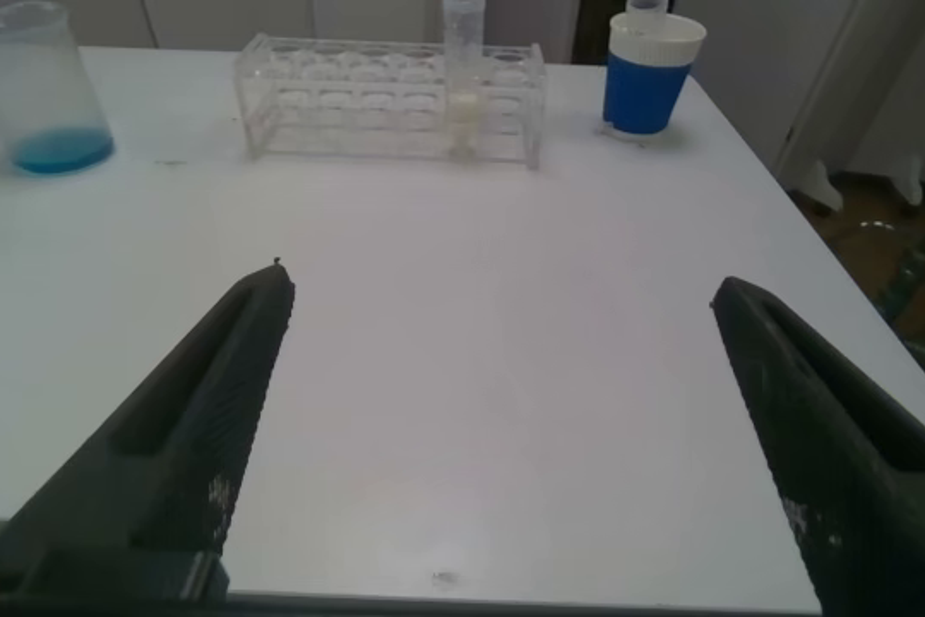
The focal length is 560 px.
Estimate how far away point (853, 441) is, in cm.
7.8
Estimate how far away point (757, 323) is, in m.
0.10
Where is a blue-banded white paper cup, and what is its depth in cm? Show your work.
Location: (653, 50)
Edges: (607, 73), (683, 80)
Size in pixels = sqrt((683 - 607)^2 + (80 - 73)^2) = 76 px
Physical size: about 6.3 cm
Distance = focal length * physical size / size in pixels = 560 * 6.3 / 76 = 46.4 cm
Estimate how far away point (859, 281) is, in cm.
141.7
